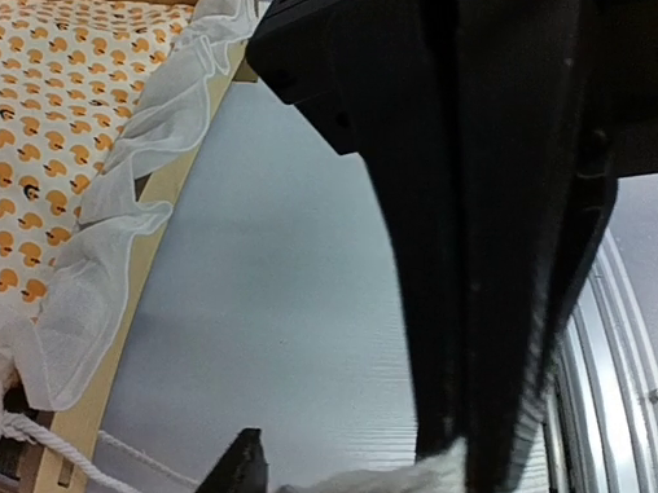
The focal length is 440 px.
<question>Guess how far pixel (92, 150) is from the lens. (Unit: meters) Answer in JSON.</question>
<answer>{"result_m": 0.284}</answer>
<question>Taking pixel (654, 45) as the closer one, how much farther is pixel (624, 450) in meters? Answer in JSON.</question>
<answer>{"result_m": 0.188}</answer>
<question>Which of the two, pixel (77, 51) or pixel (600, 485), is further from the camera? Answer in JSON.</question>
<answer>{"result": "pixel (77, 51)"}</answer>
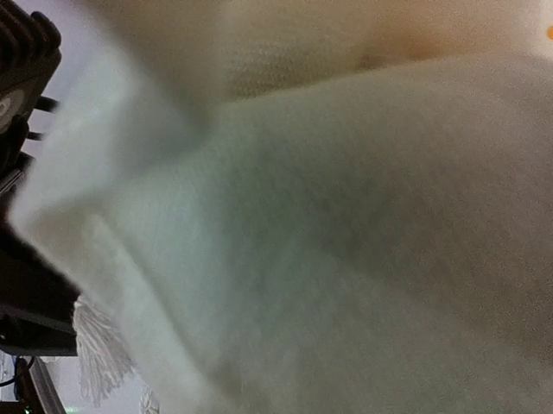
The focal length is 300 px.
<question>Guess how far pixel (126, 392) is from the lens. (Unit: meters) Answer in JSON.</question>
<answer>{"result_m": 0.173}</answer>
